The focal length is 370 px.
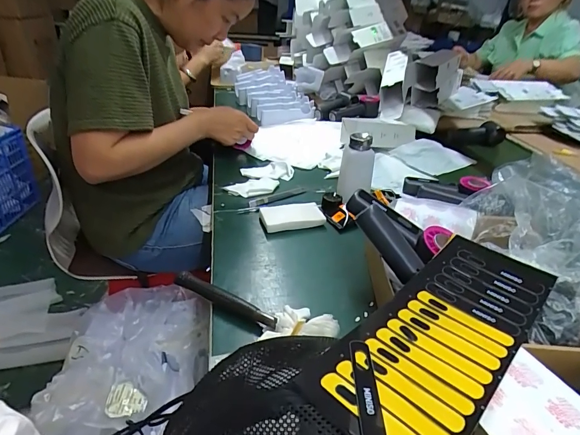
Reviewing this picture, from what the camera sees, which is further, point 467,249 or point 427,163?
point 427,163

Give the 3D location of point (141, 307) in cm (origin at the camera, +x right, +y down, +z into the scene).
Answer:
(-31.9, 19.3, 80.2)

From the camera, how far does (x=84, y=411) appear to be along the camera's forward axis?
0.541 metres

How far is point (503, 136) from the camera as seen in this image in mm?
1058

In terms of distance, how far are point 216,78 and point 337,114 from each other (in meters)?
0.632

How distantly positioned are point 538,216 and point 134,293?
764 millimetres

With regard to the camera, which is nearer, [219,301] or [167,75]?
[219,301]

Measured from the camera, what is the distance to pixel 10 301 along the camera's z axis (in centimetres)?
134.7

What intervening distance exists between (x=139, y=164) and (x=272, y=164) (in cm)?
26.6

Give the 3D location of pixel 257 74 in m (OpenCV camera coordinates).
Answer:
(-0.108, -0.478, 1.250)

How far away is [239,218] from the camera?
0.649m

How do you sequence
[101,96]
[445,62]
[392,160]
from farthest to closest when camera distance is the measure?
1. [445,62]
2. [392,160]
3. [101,96]

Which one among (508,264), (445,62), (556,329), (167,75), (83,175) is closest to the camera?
(556,329)

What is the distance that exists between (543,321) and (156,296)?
716mm

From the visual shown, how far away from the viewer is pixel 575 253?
420 millimetres

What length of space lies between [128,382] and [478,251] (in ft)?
1.884

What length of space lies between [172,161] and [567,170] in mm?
881

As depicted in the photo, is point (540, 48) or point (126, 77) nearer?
point (126, 77)

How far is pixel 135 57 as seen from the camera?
66.7 centimetres

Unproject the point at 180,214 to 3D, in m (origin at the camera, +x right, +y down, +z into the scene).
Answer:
(-0.238, -0.006, 0.814)

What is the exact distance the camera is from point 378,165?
2.862 ft

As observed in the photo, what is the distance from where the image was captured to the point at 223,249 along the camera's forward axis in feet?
1.839

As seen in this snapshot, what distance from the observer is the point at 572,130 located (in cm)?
108.6
